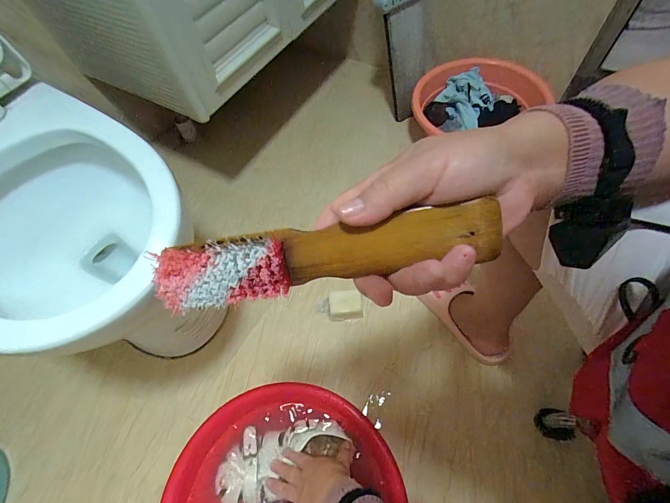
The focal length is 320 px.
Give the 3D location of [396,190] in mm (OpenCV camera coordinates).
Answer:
(35, -34, 180)

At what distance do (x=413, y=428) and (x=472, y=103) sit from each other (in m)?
0.816

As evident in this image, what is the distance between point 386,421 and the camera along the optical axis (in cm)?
64.1

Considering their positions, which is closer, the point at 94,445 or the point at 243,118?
the point at 94,445

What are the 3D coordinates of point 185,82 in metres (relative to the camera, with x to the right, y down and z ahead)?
(-0.288, -0.324, 0.614)

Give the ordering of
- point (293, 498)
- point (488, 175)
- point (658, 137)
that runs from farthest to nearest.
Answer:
1. point (293, 498)
2. point (658, 137)
3. point (488, 175)

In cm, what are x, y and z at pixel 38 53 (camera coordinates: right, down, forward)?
(-71.0, -47.3, 76.2)

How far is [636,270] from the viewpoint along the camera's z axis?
311 millimetres

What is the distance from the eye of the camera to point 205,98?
656 millimetres

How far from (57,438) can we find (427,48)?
132.5 cm

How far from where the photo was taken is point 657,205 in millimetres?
292

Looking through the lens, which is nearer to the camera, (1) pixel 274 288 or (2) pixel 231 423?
(1) pixel 274 288

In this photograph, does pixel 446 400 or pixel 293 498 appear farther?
pixel 446 400

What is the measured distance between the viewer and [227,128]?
973 mm

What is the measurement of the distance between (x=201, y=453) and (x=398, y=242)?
55.1 cm

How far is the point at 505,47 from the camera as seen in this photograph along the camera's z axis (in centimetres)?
102.1

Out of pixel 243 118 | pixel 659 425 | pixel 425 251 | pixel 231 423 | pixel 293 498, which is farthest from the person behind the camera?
pixel 243 118

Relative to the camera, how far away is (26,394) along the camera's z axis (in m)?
0.698

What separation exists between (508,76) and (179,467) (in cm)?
115.5

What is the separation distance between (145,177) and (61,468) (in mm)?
613

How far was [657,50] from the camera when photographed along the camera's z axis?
106.2 cm

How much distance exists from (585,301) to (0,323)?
0.653 meters

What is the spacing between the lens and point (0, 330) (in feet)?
1.169
